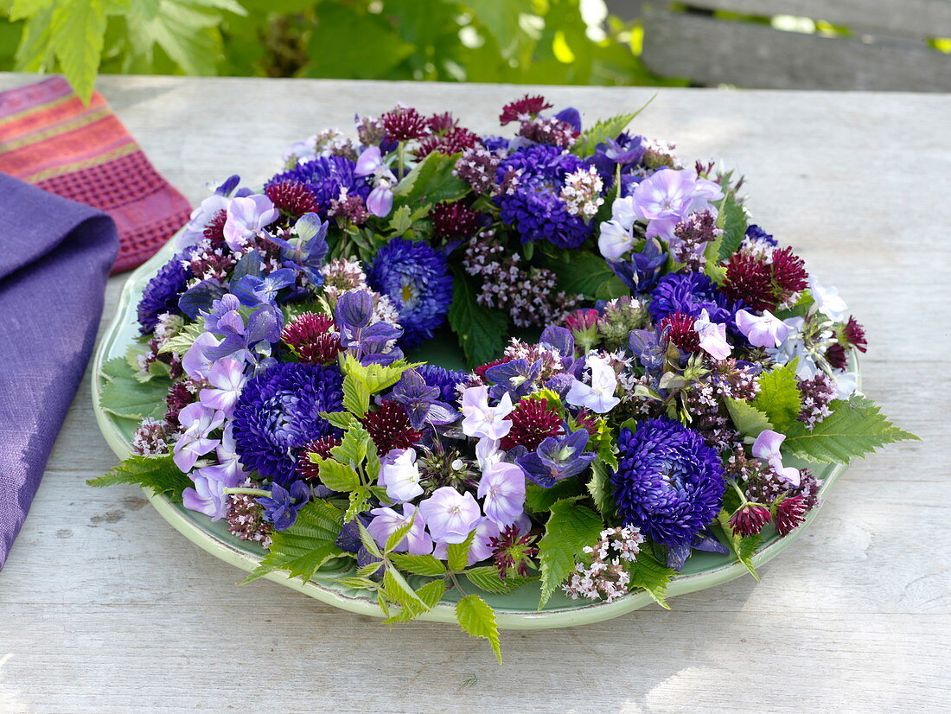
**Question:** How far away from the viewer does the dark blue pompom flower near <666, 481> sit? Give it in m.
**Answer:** 0.554m.

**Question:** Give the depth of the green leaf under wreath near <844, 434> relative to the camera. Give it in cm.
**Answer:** 59.9cm.

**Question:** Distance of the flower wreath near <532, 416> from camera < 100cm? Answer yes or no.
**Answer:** Yes.

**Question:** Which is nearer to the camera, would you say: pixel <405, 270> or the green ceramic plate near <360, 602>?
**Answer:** The green ceramic plate near <360, 602>.

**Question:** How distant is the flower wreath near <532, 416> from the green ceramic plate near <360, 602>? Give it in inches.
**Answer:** 4.2in.

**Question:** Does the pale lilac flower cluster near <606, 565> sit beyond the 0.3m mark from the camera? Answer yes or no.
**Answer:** Yes.

